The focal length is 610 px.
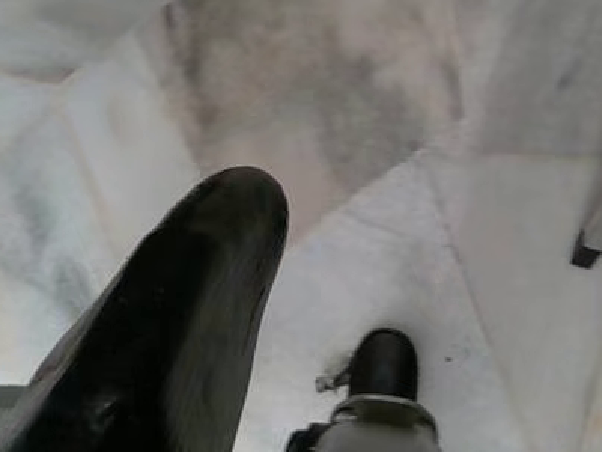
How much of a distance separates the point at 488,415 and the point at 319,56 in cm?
42.3

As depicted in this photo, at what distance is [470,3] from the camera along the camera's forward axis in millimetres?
630

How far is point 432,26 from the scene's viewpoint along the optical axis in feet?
2.09

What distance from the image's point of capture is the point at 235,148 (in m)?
0.68

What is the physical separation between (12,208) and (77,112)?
133 millimetres

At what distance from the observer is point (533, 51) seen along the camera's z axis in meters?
0.62

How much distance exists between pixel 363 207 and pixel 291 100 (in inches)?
5.63

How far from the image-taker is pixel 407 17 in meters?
0.64

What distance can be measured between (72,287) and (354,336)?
1.053 feet

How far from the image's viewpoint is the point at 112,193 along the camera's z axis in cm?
70.5

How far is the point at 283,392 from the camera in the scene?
2.184ft

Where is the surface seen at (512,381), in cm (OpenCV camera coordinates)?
(22.0, 16.2, 62.1)

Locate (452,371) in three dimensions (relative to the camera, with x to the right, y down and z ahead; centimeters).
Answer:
(15.9, 15.1, 63.2)

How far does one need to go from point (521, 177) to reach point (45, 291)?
0.54 m

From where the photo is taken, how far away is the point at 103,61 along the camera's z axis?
0.71 meters

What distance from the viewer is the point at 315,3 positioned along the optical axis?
0.66m

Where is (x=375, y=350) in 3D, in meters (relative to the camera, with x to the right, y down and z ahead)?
(0.077, 0.125, 0.622)

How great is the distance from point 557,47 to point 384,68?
0.19m
